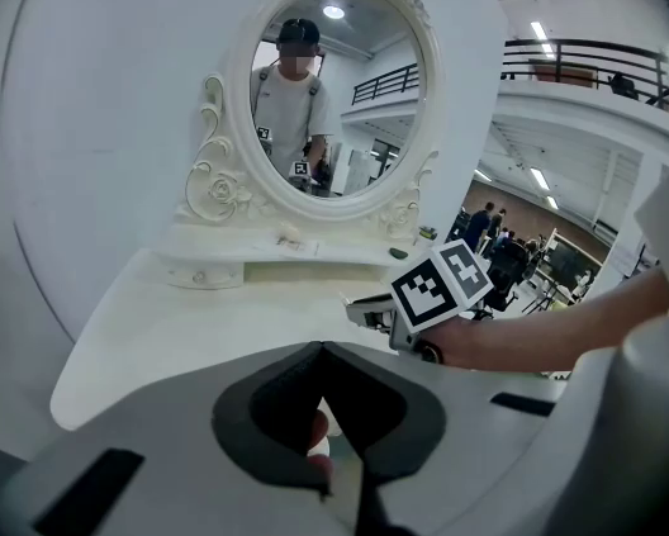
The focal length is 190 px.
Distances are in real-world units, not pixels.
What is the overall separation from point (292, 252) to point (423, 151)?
463 mm

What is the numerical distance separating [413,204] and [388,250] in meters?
0.171

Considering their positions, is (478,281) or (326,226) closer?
(478,281)

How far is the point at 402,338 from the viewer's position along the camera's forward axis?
0.201 m

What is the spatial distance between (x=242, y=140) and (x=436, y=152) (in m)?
0.518

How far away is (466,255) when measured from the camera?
18.1cm

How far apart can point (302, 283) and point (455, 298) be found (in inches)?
14.44

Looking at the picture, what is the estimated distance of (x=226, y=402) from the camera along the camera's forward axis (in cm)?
5.3

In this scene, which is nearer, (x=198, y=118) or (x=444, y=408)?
(x=444, y=408)

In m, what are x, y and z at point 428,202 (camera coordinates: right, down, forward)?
(0.334, -0.225, 0.618)

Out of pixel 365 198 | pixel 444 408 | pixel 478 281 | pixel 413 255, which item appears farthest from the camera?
pixel 413 255

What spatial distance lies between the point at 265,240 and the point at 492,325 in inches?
16.35

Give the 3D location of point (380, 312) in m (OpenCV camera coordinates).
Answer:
(0.059, 0.056, 0.240)

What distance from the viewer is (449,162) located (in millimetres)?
564

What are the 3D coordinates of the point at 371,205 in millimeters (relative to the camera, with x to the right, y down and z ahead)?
(104, -169, 506)

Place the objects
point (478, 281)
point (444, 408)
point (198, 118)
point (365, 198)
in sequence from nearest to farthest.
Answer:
point (444, 408) → point (478, 281) → point (198, 118) → point (365, 198)

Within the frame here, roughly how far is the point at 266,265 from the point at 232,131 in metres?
0.327

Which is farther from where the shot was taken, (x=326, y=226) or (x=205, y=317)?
(x=326, y=226)

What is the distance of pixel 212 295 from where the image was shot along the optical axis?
34.6 centimetres

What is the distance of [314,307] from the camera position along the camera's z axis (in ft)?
1.359

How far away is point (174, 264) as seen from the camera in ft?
0.965

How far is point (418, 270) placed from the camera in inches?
7.11

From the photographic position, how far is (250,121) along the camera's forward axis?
29.4 cm
